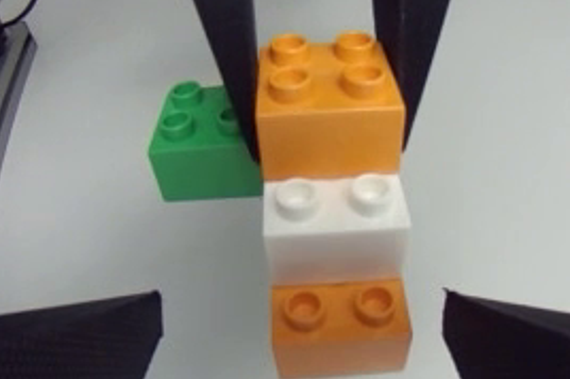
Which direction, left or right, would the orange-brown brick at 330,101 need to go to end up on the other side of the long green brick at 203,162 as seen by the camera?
Left
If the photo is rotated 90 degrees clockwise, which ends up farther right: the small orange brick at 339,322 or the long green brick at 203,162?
The long green brick
